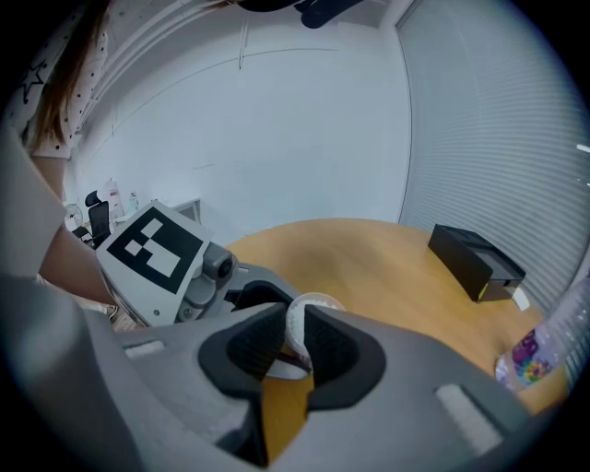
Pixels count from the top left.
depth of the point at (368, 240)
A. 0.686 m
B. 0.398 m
B. 0.398 m
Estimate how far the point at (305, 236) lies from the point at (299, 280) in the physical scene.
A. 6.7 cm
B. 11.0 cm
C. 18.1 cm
C. 18.1 cm
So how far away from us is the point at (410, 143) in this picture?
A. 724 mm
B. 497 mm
A. 724 mm
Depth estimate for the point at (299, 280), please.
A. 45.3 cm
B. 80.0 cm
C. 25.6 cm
C. 25.6 cm
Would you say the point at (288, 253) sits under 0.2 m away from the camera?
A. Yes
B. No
B. No
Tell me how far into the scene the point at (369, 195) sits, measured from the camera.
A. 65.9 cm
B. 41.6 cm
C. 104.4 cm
C. 104.4 cm
